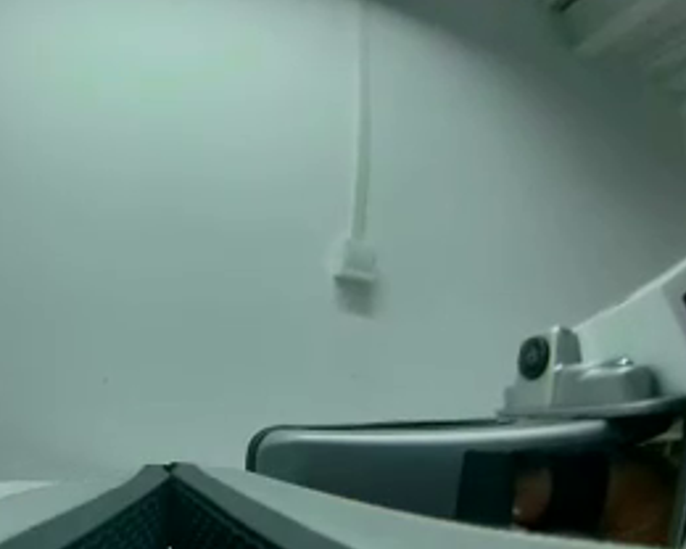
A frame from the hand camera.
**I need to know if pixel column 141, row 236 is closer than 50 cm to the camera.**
no

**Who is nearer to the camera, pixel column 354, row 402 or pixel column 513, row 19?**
pixel column 354, row 402

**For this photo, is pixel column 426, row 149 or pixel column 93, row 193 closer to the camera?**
pixel column 93, row 193

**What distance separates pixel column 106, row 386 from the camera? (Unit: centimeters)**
72.4 cm

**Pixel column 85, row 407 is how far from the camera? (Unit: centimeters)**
69.9 cm

